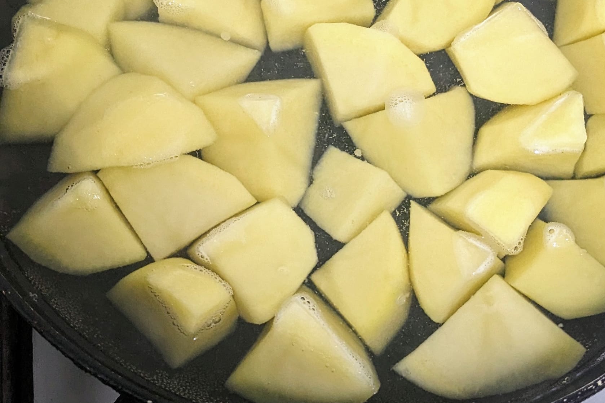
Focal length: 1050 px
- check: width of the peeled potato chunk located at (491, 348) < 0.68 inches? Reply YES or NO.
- NO
